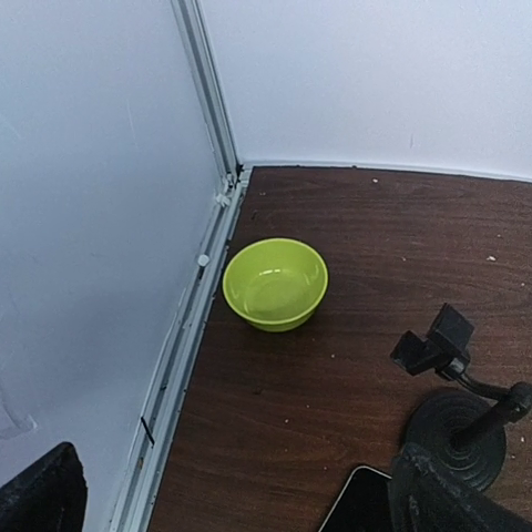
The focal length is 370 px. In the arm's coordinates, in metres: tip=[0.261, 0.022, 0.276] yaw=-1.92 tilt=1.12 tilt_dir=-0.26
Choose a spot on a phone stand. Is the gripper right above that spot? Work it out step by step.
Phone stand: at (453, 423)
Going straight down, the gripper lands at: (291, 515)
Error right in the image ≈ 0.163 m
Error up in the image ≈ 0.064 m
Image right, in the arm's axes = (cos(yaw), sin(yaw)) = (cos(-1.92), sin(-1.92)) = (-0.342, -0.940)
Image up, in the arm's axes = (-sin(yaw), cos(yaw)) = (0.940, -0.342)
Move = error right × image right + error up × image up = 0.163 × (-0.342, -0.940) + 0.064 × (0.940, -0.342) = (0.004, -0.175) m
New position = tip + move = (0.261, 0.022) + (0.004, -0.175) = (0.265, -0.153) m
Distance to move = √(0.004² + (-0.175)²) = 0.175 m
Lined up (within 0.02 m)? 0.175 ≥ 0.02, so no
